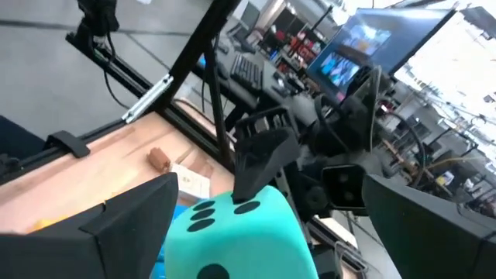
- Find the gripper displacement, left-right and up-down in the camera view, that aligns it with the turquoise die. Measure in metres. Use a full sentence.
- For the TCP to aim directly at the turquoise die, the required in-plane correction is 0.017 metres to the left and 0.034 metres down.
